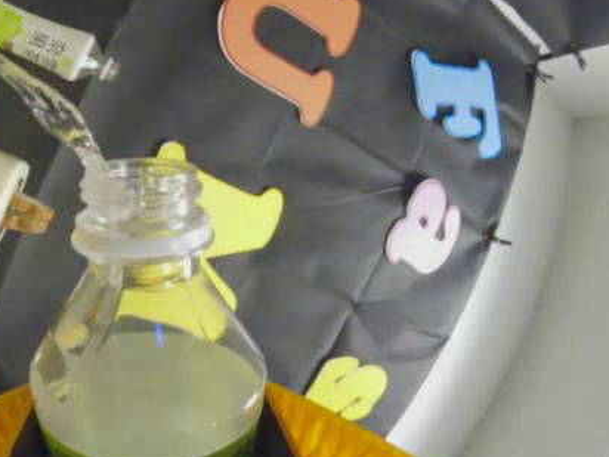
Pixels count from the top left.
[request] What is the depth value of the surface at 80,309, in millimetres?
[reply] Approximately 98 mm.
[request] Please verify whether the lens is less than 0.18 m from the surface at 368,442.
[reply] Yes.
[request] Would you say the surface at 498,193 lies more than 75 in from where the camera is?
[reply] No.
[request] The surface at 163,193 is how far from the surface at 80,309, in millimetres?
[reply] That's roughly 36 mm.
